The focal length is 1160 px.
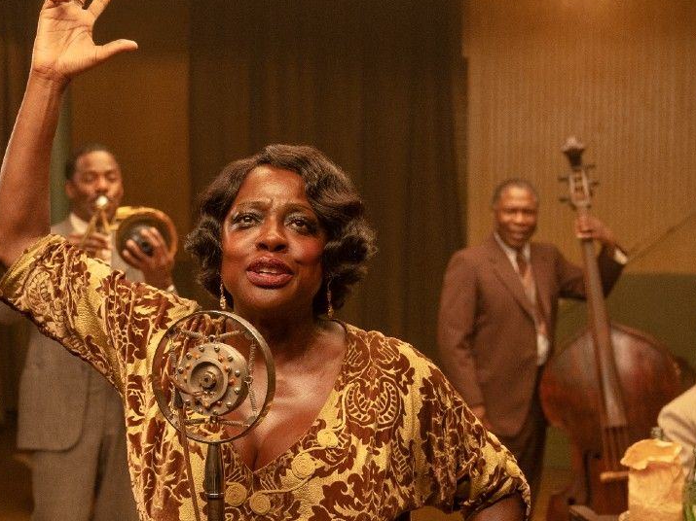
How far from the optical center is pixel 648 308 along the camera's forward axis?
24.4 feet

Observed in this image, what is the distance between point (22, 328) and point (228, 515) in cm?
682

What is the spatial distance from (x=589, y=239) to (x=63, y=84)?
3.22 m

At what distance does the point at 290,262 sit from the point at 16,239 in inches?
17.2

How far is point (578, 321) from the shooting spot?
7525 millimetres

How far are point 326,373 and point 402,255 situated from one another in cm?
630

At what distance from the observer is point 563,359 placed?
176 inches

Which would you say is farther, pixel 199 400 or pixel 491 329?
pixel 491 329

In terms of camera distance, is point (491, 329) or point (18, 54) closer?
point (491, 329)

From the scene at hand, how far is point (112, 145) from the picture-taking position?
8594 mm

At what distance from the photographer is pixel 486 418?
4.78m

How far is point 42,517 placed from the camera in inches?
136

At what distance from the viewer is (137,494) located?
165 centimetres

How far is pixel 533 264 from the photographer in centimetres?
499

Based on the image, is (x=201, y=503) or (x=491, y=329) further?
(x=491, y=329)

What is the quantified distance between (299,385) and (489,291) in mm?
3198

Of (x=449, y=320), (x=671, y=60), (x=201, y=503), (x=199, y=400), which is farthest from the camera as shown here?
(x=671, y=60)

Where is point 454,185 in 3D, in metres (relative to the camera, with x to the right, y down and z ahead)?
(0.70, -0.50, 7.78)

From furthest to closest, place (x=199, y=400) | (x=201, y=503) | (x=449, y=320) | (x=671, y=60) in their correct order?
(x=671, y=60) → (x=449, y=320) → (x=201, y=503) → (x=199, y=400)

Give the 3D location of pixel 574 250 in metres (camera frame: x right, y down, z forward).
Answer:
(1.43, -0.06, 7.41)

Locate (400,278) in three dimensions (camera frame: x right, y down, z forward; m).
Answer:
(0.36, 0.12, 7.98)

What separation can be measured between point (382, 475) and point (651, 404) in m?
2.98

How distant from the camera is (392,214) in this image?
7.96 meters
